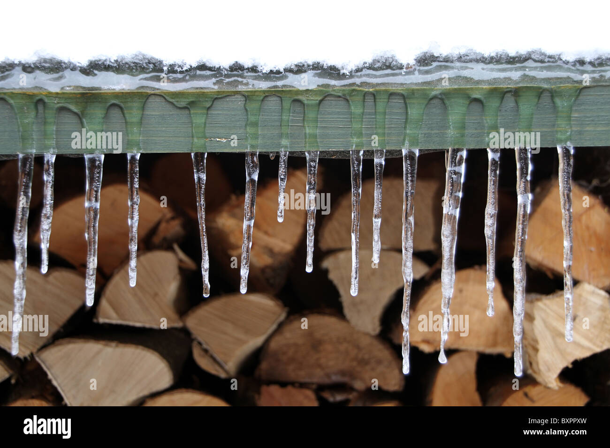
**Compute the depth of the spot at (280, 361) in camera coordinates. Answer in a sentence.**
That's 23.9 in.

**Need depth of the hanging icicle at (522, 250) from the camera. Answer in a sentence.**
It's roughly 20.4 in from the lens.

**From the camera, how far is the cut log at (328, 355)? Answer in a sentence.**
The cut log at (328, 355) sits about 23.8 in away.

